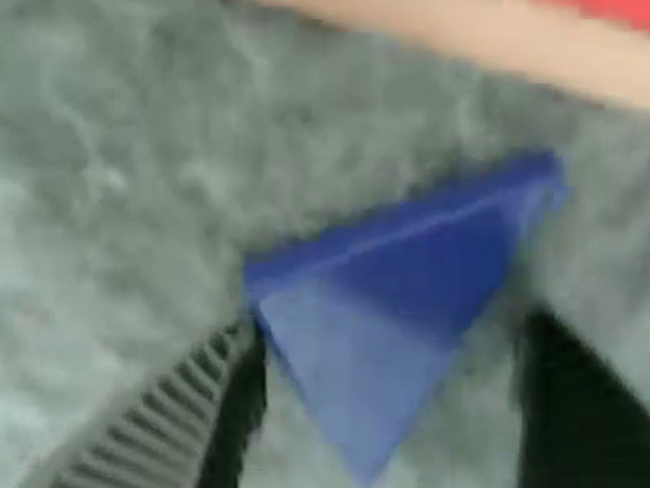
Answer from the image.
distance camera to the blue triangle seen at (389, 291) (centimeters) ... 10.6
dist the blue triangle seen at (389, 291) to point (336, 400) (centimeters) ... 2.2
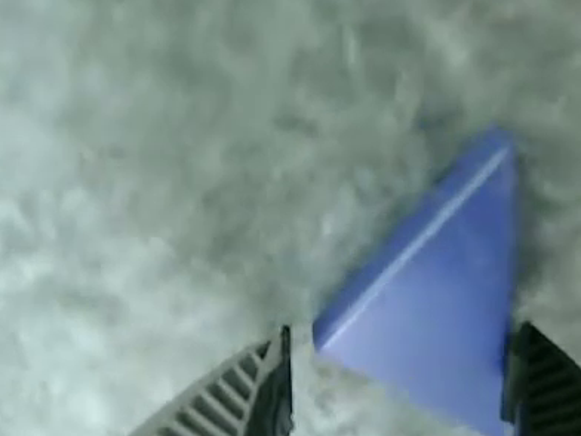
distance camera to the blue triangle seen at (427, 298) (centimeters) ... 11.0
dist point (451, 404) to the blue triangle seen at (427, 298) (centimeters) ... 2.4
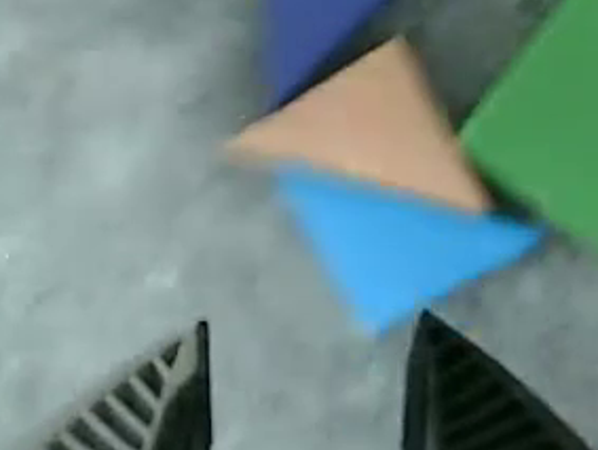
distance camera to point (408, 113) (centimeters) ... 15.7
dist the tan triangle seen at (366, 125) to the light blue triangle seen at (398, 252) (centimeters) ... 2.3
